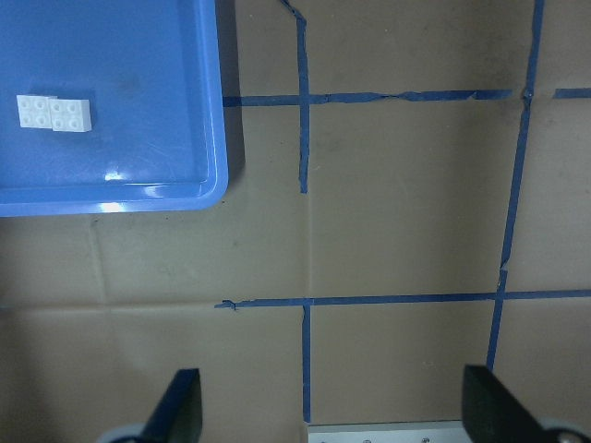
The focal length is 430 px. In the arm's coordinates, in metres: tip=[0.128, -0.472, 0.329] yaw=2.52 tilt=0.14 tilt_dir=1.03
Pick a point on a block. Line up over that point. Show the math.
Block: pixel (70, 114)
Spot straight below the gripper: (304, 198)
Offset right in the picture ~ -0.236 m
Offset up in the picture ~ 0.099 m
Picture right, in the arm's axes = (cos(yaw), sin(yaw)) = (cos(2.52), sin(2.52)) = (-0.813, 0.582)
Picture up, in the arm's axes = (-sin(yaw), cos(yaw)) = (-0.582, -0.813)
Move = offset right * picture right + offset up * picture up = -0.236 * (-0.813, 0.582) + 0.099 * (-0.582, -0.813) = (0.134, -0.218) m
New position = tip + move = (0.128, -0.472) + (0.134, -0.218) = (0.262, -0.690) m
Distance to move = sqrt(0.134**2 + (-0.218)**2) = 0.256 m
Lined up to begin with (within 0.02 m)? 0.256 >= 0.02, so no
